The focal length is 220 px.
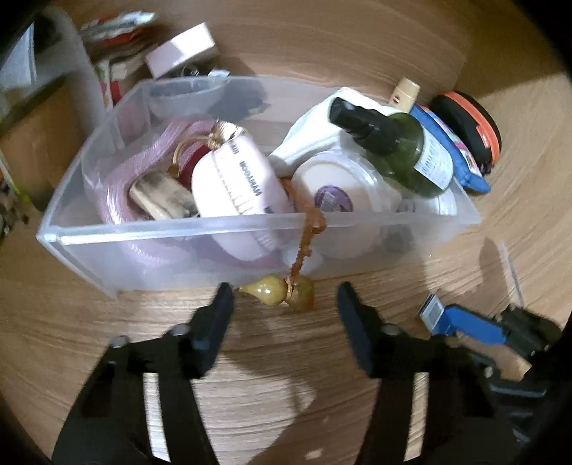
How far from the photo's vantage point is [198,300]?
0.124 metres

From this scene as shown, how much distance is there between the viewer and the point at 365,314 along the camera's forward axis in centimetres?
8.3

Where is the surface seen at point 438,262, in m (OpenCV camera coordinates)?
(0.153, 0.030, 0.180)

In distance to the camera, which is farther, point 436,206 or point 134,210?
point 436,206

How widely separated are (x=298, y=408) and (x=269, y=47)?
1.223 ft

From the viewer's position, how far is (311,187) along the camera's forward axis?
0.134 m

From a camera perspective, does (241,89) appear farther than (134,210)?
Yes

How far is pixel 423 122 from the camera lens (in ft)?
0.872

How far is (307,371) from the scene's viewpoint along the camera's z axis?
112 mm

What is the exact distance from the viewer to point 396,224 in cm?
9.1

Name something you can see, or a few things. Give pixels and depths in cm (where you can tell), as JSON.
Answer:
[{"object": "wooden table", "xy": [271, 357], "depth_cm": 11.4}, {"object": "pink box", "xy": [182, 49]}]

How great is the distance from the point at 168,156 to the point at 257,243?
0.086 metres

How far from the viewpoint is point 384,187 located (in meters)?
0.114

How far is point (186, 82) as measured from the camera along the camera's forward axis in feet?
0.469

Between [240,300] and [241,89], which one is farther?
[241,89]

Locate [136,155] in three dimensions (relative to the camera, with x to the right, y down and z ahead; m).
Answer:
(-0.092, -0.047, 0.105)

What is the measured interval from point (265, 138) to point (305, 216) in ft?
0.561
